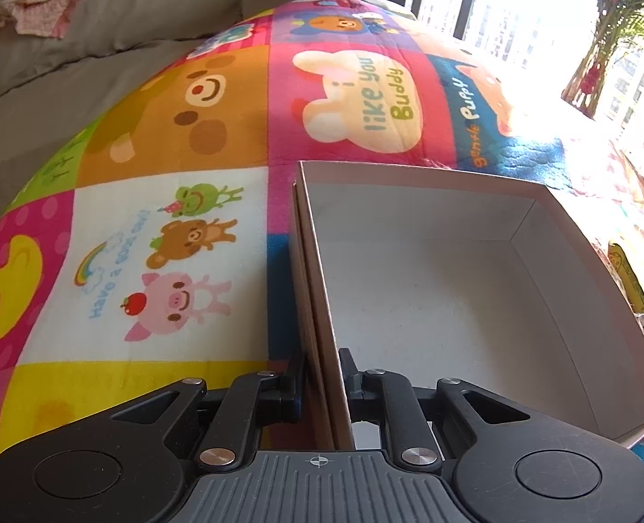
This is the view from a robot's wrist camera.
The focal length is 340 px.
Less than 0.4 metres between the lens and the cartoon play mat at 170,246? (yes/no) Yes
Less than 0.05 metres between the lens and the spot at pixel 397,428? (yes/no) No
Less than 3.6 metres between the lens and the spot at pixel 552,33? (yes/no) Yes
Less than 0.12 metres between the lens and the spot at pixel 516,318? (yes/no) No
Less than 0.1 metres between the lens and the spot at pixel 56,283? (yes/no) No
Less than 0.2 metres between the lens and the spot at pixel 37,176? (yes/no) No
